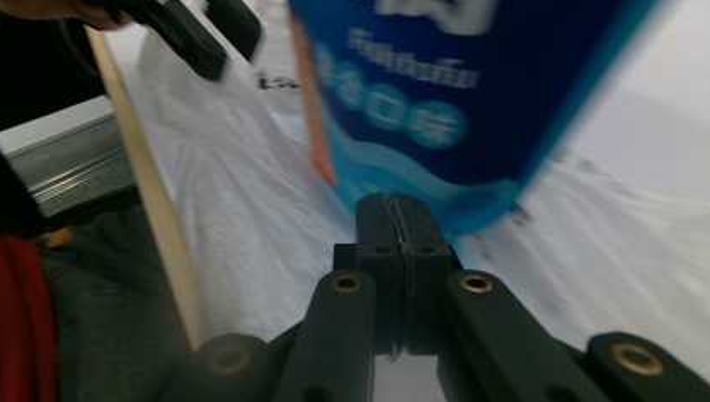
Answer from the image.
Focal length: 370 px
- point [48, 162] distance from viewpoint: 129.5 cm
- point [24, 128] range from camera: 128.0 cm
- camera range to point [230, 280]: 19.1 cm
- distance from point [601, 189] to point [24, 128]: 169.6 cm
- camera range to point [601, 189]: 20.6 cm
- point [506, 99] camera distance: 8.9 cm
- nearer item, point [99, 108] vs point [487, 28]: Point [487, 28]
